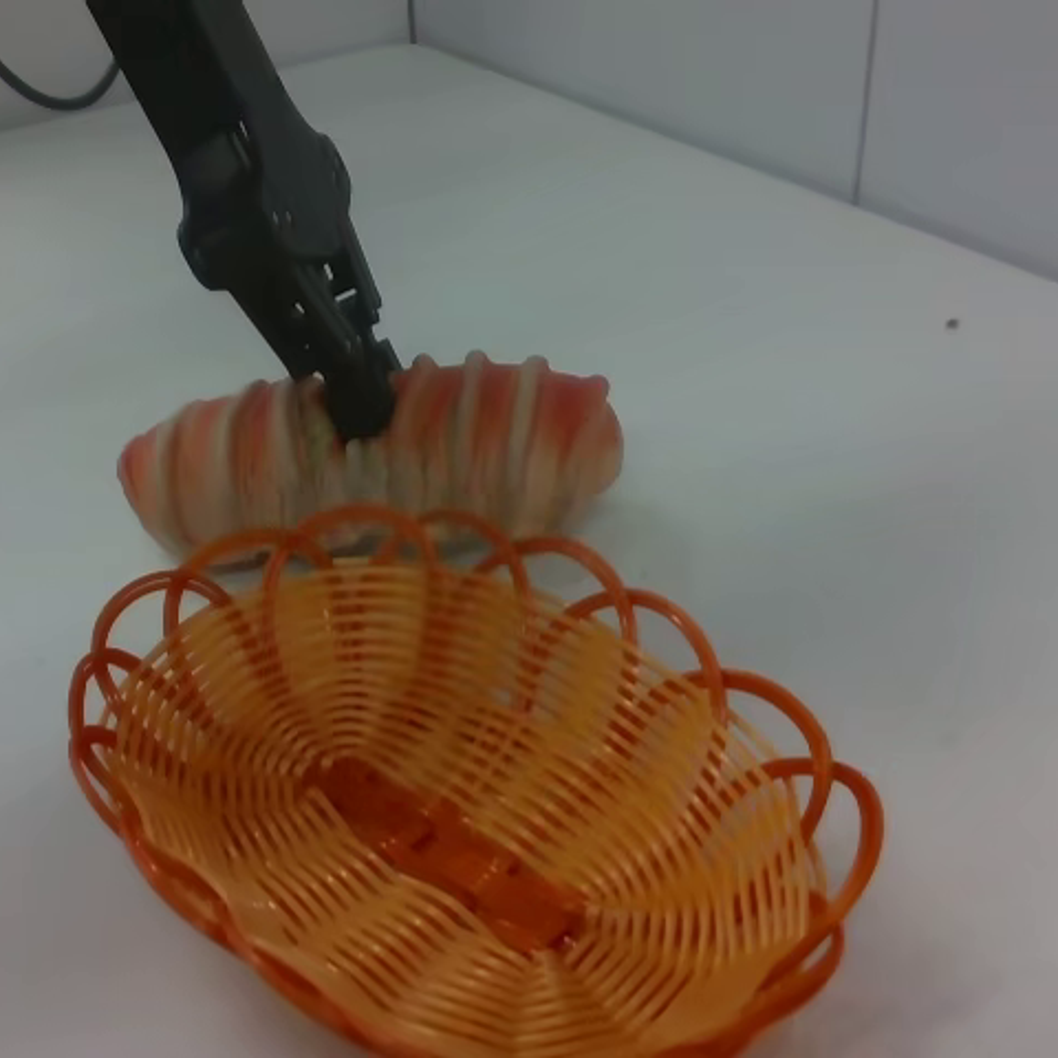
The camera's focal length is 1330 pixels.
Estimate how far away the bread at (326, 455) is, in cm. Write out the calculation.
Physical size ≈ 14.5 cm
Endpoints: (117, 469), (621, 437)
Size in the image = sqrt((621 - 117)^2 + (469 - 437)^2) = 505 px
Depth = focal length * physical size / size in the image = 1330 * 14.5 / 505 = 38.2 cm
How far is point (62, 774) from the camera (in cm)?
33.9
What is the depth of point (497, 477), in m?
0.37
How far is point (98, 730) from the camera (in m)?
0.29
